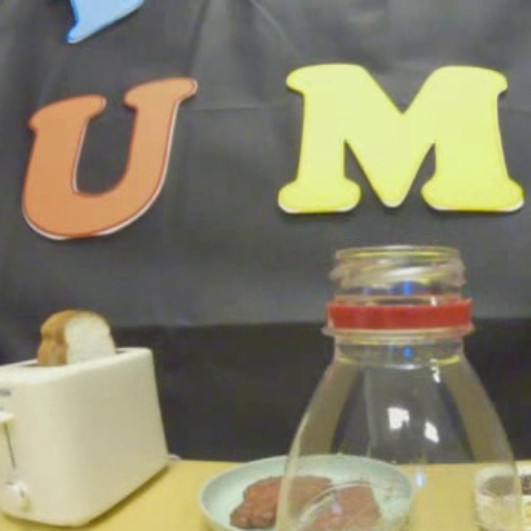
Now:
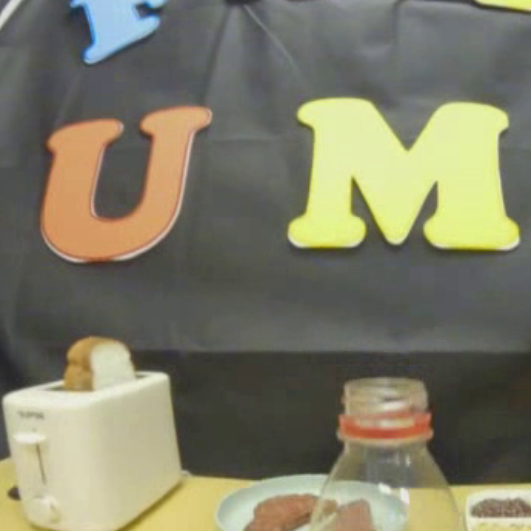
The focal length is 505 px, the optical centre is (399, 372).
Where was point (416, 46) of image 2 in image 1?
[408, 13]
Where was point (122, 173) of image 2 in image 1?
[105, 146]
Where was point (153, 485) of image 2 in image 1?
[135, 470]
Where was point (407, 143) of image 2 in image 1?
[401, 106]
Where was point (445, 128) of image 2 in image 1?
[441, 90]
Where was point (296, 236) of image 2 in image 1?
[287, 202]
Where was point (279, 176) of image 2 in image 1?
[268, 142]
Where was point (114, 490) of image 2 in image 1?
[90, 474]
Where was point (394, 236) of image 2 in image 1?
[391, 199]
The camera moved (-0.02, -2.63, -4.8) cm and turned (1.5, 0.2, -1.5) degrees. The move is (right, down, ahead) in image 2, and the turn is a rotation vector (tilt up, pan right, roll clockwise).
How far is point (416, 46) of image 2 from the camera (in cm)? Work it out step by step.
Same point in image 1: (408, 13)
Lens distortion: too large to triangulate
Estimated depth ≈ 71.2 cm
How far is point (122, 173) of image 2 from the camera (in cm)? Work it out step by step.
Same point in image 1: (105, 146)
Lens distortion: too large to triangulate
Estimated depth ≈ 67.6 cm
